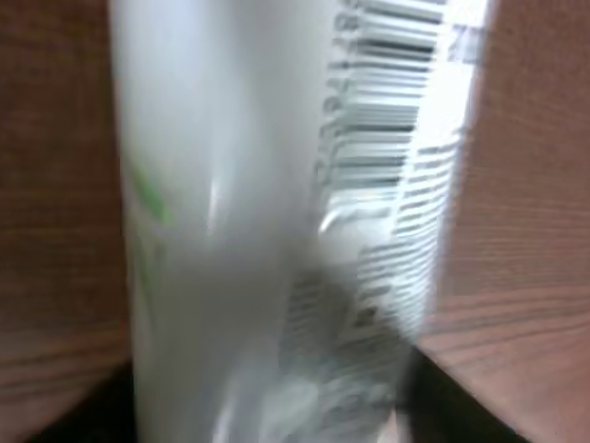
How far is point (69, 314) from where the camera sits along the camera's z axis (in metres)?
0.079

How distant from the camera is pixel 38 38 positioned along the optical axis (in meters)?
0.062

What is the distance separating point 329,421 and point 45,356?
0.202 feet

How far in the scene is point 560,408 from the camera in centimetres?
27.3

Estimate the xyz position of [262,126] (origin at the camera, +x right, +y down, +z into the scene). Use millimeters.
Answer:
(-6, -18, 74)

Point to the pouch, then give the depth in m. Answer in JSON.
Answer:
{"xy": [235, 234], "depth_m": 0.077}

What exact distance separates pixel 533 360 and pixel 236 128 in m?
0.219

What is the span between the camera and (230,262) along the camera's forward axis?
0.078m

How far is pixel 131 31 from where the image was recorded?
6.5 cm

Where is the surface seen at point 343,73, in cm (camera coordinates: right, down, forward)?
(0.9, -2.9, 7.9)

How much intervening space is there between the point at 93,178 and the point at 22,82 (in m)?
0.019

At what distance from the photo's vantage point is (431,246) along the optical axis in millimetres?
131

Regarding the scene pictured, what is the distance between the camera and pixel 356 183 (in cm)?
9.1

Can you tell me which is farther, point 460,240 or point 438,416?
point 460,240

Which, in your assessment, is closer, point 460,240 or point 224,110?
point 224,110

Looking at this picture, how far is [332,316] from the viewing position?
0.293 feet

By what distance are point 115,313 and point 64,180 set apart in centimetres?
3.1
